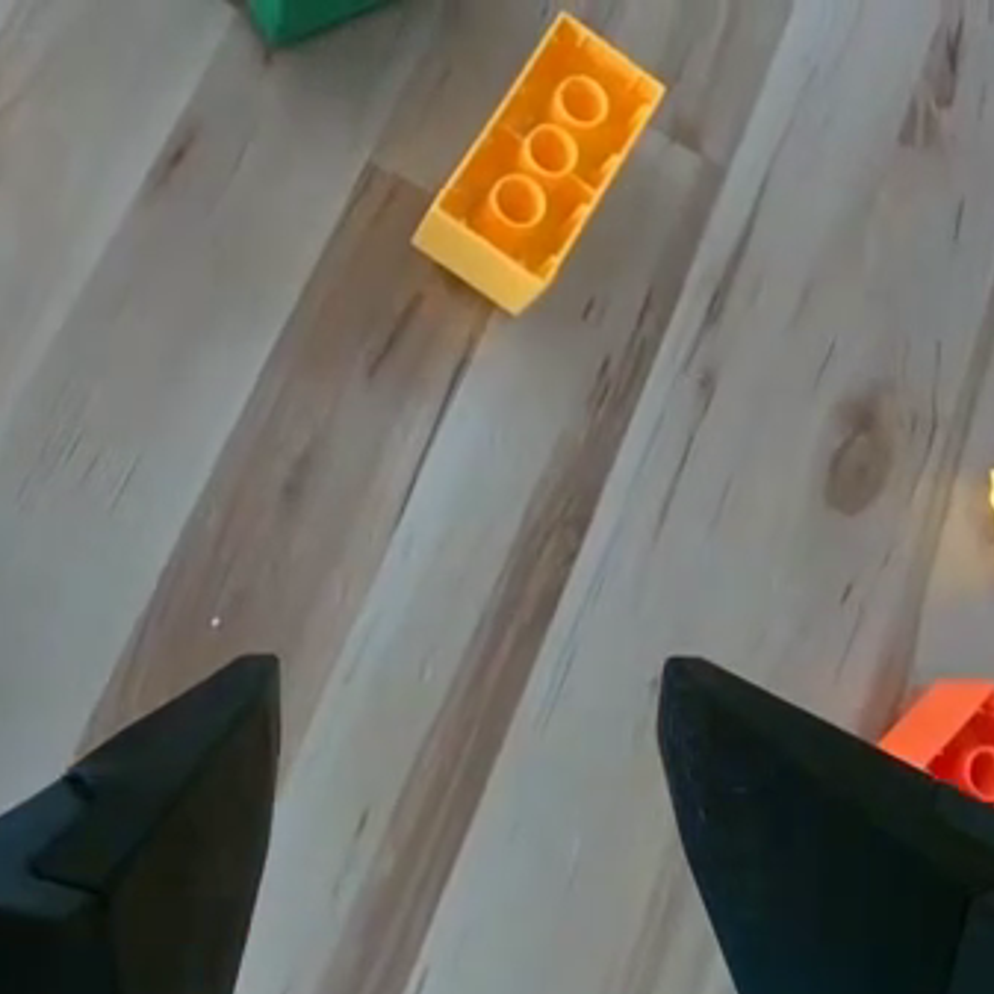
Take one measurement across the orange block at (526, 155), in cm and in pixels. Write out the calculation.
Real span ≈ 3.2 cm
Edge pixels: (484, 127), (597, 202)
Span in the image = √((597 - 484)² + (202 - 127)²) = 136 px
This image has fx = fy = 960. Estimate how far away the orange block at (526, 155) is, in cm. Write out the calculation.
Depth = focal length × real span / span in the image = 960 × 3.2 / 136 = 22.6 cm
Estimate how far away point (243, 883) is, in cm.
9.0
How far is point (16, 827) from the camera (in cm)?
6.6
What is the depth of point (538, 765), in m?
0.23
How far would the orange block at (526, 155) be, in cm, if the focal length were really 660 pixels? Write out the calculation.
Depth = focal length × real span / span in the image = 660 × 3.2 / 136 = 15.5 cm
